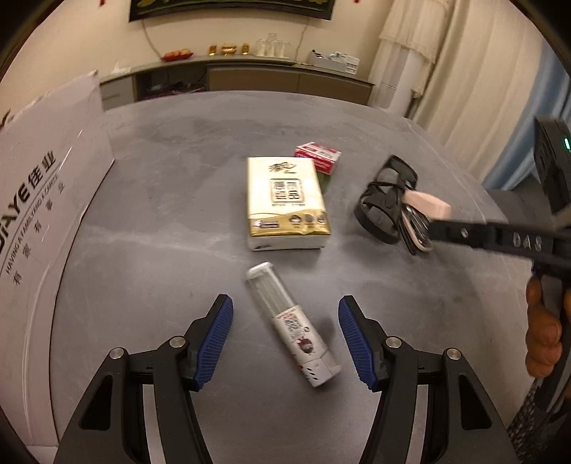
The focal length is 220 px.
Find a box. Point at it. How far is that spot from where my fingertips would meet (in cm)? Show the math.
Where the fingertips would meet: pixel (284, 298), depth ≈ 13.1 cm
Box: pixel (286, 208), depth ≈ 14.3 cm
Forward = object depth - fingertip depth = 14.3 - 13.1 = 1.2 cm
Right of the fingertips ≈ 0.1 cm
Down from the fingertips ≈ -5.6 cm
Straight-line distance = √(forward² + right² + down²) = √(1.2² + 0.1² + (-5.6)²) = 5.7 cm
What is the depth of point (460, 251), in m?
0.193
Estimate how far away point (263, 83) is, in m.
1.102
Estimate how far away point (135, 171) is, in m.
0.188
